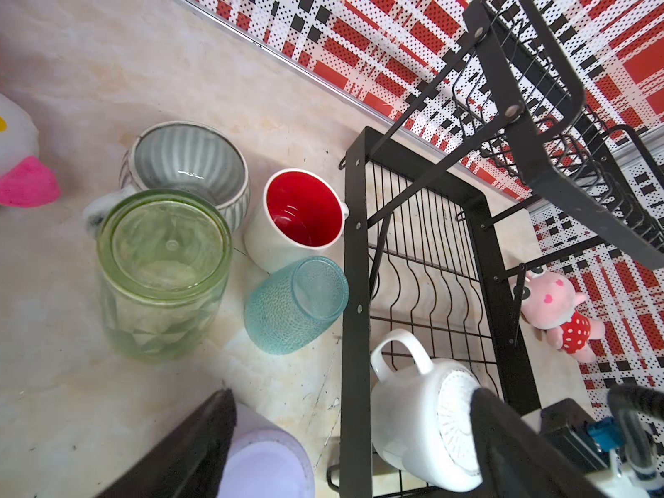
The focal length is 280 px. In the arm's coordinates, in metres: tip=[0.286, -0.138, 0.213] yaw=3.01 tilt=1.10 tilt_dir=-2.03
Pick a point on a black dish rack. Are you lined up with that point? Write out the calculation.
Black dish rack: at (425, 270)
Spot straight below the gripper: (224, 416)
Error right in the image ≈ 0.245 m
Error up in the image ≈ 0.182 m
Image right, in the arm's axes = (cos(yaw), sin(yaw)) = (cos(3.01), sin(3.01)) = (-0.991, 0.131)
Image up, in the arm's axes = (-sin(yaw), cos(yaw)) = (-0.131, -0.991)
Move = error right × image right + error up × image up = 0.245 × (-0.991, 0.131) + 0.182 × (-0.131, -0.991) = (-0.267, -0.148) m
Target = tip + move = (0.286, -0.138) + (-0.267, -0.148) = (0.019, -0.286) m
Length of the move = √((-0.267)² + (-0.148)²) = 0.305 m
Lined up (within 0.02 m)? 0.305 ≥ 0.02, so no
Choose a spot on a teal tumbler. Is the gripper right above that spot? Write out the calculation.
Teal tumbler: at (292, 308)
Spot straight below the gripper: (224, 416)
Error right in the image ≈ 0.017 m
Error up in the image ≈ 0.067 m
Image right, in the arm's axes = (cos(yaw), sin(yaw)) = (cos(3.01), sin(3.01)) = (-0.991, 0.131)
Image up, in the arm's axes = (-sin(yaw), cos(yaw)) = (-0.131, -0.991)
Move = error right × image right + error up × image up = 0.017 × (-0.991, 0.131) + 0.067 × (-0.131, -0.991) = (-0.026, -0.064) m
Target = tip + move = (0.286, -0.138) + (-0.026, -0.064) = (0.260, -0.202) m
Length of the move = √((-0.026)² + (-0.064)²) = 0.069 m
Lined up (within 0.02 m)? 0.069 ≥ 0.02, so no
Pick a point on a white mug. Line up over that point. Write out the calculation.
White mug: at (422, 436)
Spot straight below the gripper: (224, 416)
Error right in the image ≈ 0.124 m
Error up in the image ≈ -0.014 m
Image right, in the arm's axes = (cos(yaw), sin(yaw)) = (cos(3.01), sin(3.01)) = (-0.991, 0.131)
Image up, in the arm's axes = (-sin(yaw), cos(yaw)) = (-0.131, -0.991)
Move = error right × image right + error up × image up = 0.124 × (-0.991, 0.131) + (-0.014) × (-0.131, -0.991) = (-0.121, 0.030) m
Target = tip + move = (0.286, -0.138) + (-0.121, 0.030) = (0.165, -0.108) m
Length of the move = √((-0.121)² + 0.030²) = 0.125 m
Lined up already (within 0.02 m)? 0.125 ≥ 0.02, so no
